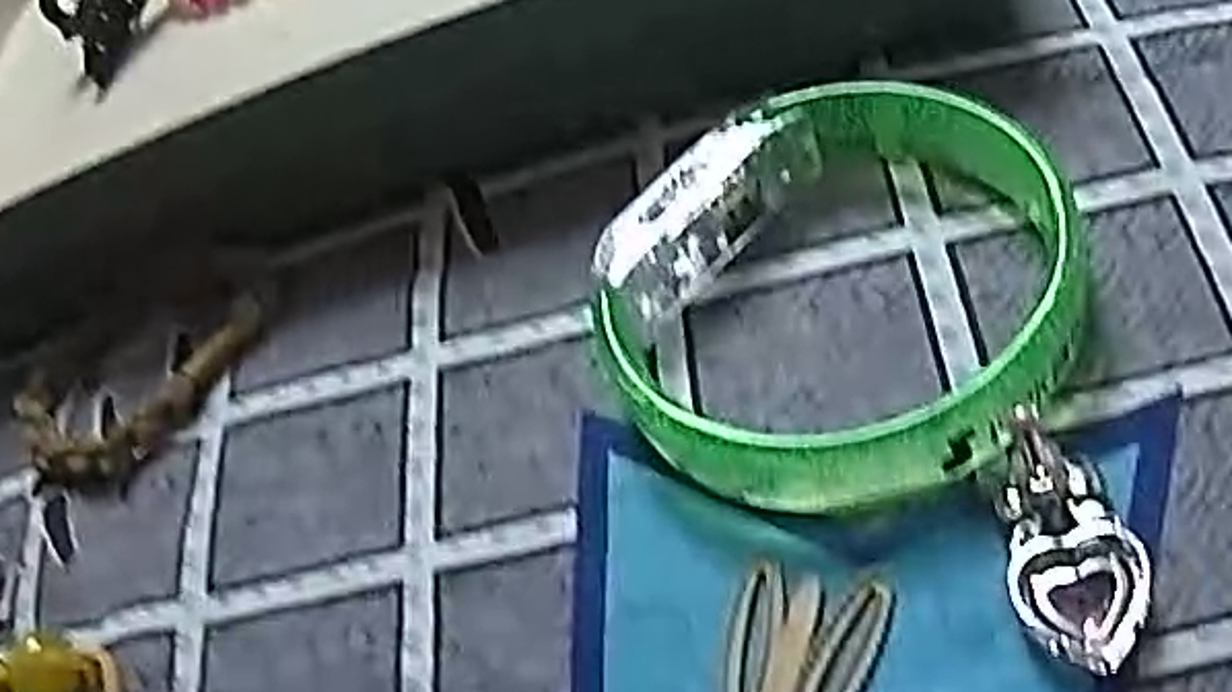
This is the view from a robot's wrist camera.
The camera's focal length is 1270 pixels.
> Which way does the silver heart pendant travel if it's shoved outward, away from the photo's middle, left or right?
Right.
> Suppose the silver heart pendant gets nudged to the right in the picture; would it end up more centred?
No.
